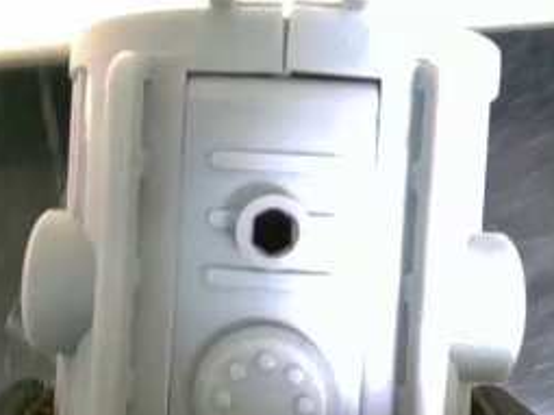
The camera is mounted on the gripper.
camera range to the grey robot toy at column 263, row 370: 6.5 centimetres.
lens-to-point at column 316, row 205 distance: 6.9 centimetres.
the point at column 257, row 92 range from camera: 6.9 centimetres.
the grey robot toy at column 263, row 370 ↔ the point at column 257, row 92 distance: 2.7 centimetres.
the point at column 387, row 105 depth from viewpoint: 6.9 centimetres.
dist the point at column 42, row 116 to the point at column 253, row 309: 19.5 centimetres.
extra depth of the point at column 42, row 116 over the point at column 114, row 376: 17.3 centimetres.
